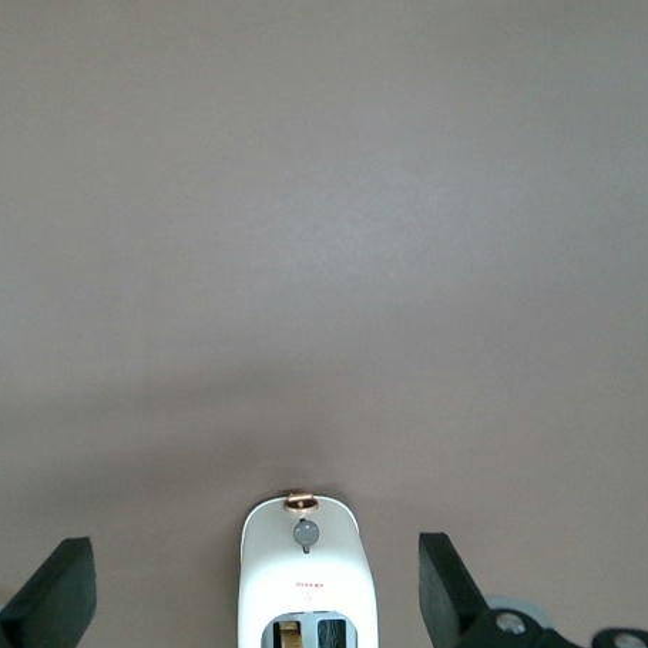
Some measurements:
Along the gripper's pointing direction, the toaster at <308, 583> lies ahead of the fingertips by 32 cm.
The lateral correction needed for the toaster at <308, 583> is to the right.
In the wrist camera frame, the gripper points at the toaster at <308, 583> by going down.
